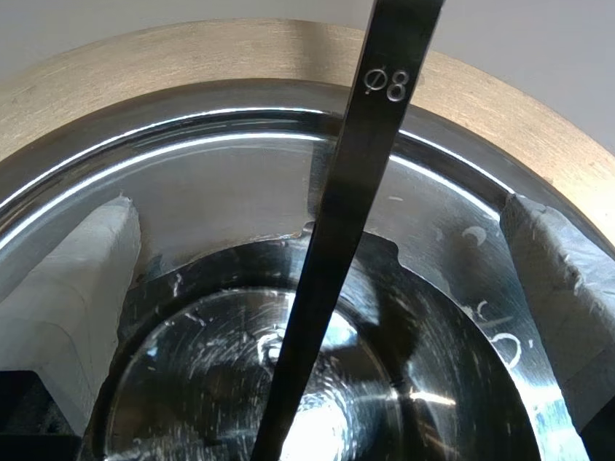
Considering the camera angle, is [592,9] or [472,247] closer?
[472,247]

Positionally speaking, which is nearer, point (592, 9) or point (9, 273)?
point (9, 273)

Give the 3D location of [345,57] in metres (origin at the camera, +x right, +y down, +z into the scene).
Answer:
(0.013, -0.060, 0.167)

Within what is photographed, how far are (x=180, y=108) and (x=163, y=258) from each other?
4.9 cm

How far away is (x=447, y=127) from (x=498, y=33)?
0.209 feet

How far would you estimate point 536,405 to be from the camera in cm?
13.4

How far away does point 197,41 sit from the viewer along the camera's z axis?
0.16 m

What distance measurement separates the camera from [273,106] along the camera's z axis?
15.6cm

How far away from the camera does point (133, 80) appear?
0.15 meters

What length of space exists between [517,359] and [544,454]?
0.03 metres

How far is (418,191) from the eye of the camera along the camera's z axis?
0.507 ft

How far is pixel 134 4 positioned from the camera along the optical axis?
0.580 ft

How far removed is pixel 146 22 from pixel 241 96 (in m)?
0.06

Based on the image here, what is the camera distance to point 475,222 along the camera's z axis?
0.15 m

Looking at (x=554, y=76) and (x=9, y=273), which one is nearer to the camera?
(x=9, y=273)

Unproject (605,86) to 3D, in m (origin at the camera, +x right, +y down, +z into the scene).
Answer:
(0.117, -0.057, 0.193)

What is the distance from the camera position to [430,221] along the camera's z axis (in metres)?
0.15

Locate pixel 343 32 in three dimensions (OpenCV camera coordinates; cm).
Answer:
(1.3, -7.1, 17.1)

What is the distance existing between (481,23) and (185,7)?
0.12 metres

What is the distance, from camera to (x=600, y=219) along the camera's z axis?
162 millimetres

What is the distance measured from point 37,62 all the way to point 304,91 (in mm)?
96
